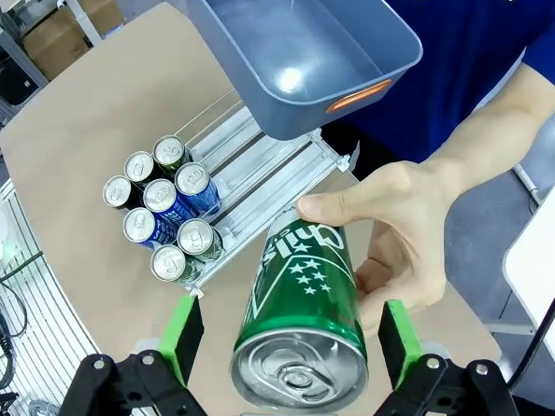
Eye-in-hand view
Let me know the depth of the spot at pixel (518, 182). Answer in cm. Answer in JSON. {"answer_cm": 160.5}
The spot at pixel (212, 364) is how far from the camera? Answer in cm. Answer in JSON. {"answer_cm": 54.3}
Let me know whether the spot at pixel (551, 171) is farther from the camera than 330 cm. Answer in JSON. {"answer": false}
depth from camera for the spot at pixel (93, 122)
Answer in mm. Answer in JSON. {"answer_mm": 669}
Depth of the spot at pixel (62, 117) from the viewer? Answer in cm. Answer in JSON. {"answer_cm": 67.5}
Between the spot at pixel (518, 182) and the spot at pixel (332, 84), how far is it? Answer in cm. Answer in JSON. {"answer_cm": 181.0}
